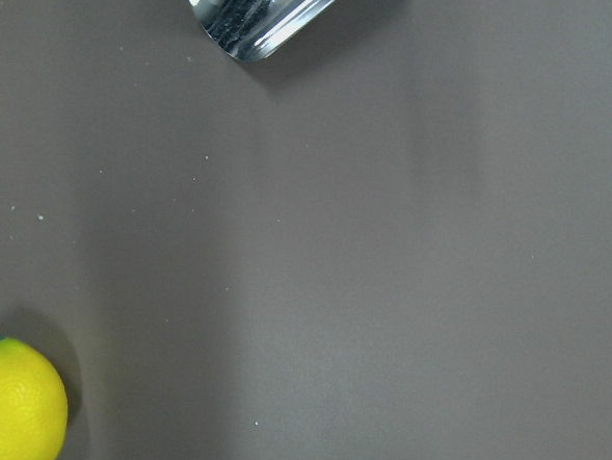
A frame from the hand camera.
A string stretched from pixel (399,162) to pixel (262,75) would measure 10.4 centimeters.
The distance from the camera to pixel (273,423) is 32.7 centimeters.
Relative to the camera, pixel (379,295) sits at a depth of 31.5 centimeters.
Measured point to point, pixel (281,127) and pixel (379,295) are 12.6 centimeters apart.
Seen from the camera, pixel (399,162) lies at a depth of 30.7 centimeters.
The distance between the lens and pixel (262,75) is 30.6 centimeters.
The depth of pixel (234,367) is 32.5 centimeters.
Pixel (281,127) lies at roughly 30.8 centimeters from the camera.
